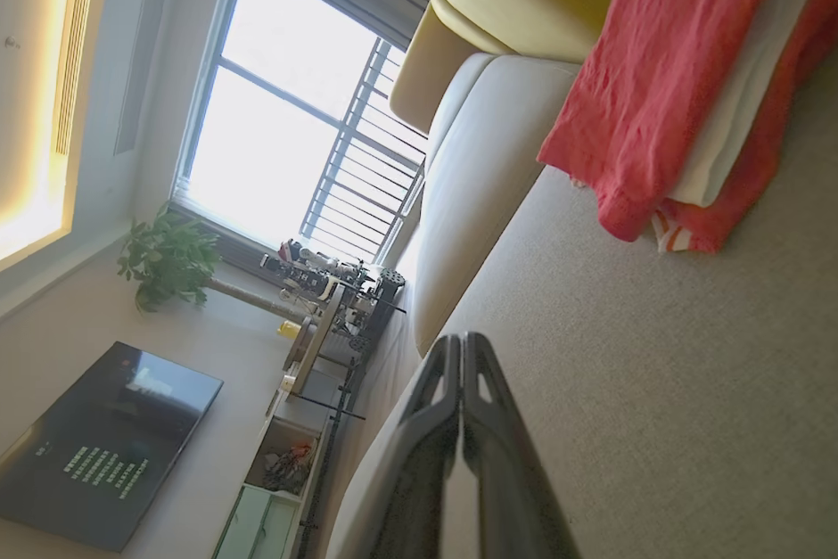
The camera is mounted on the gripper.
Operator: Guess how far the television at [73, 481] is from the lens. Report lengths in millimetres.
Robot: about 2014 mm
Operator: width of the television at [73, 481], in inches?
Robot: about 27.6 in
